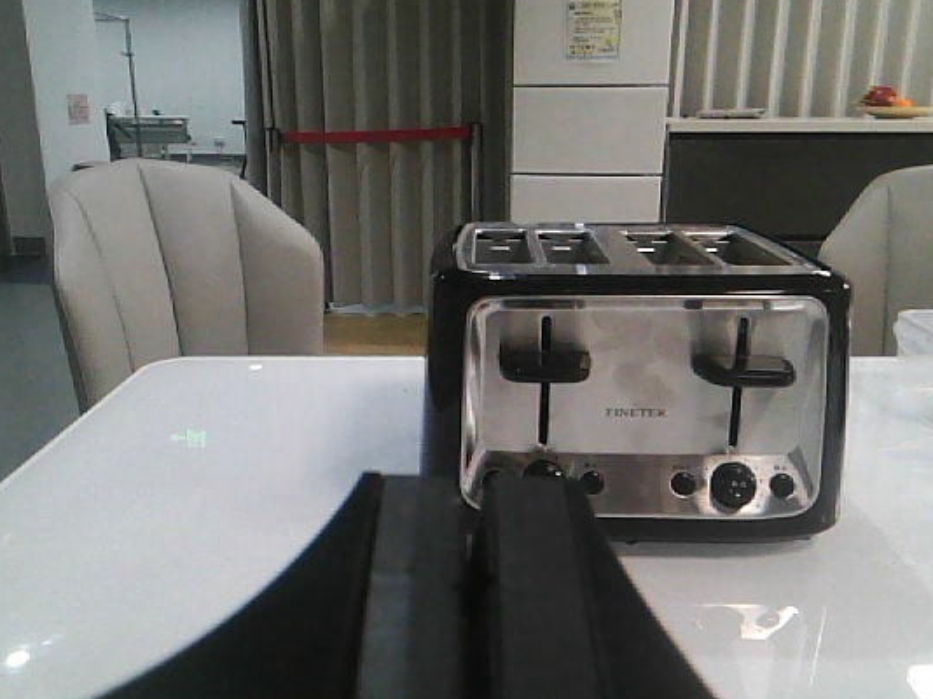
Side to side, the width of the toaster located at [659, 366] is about 24.9 cm.
